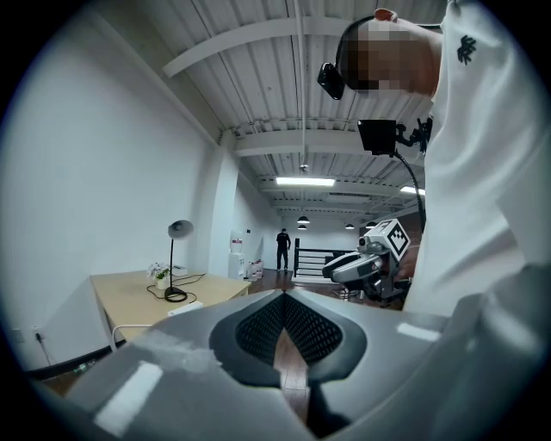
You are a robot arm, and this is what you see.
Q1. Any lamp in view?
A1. Yes

